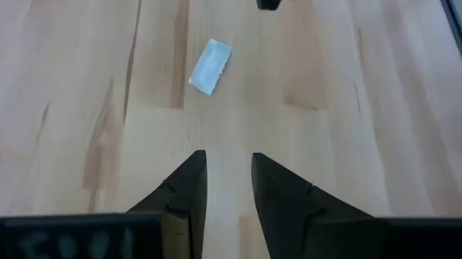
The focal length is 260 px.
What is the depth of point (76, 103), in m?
0.191
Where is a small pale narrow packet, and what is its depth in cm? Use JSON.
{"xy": [212, 60], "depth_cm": 22.7}
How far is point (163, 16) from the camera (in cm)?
23.3
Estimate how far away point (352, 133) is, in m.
0.231
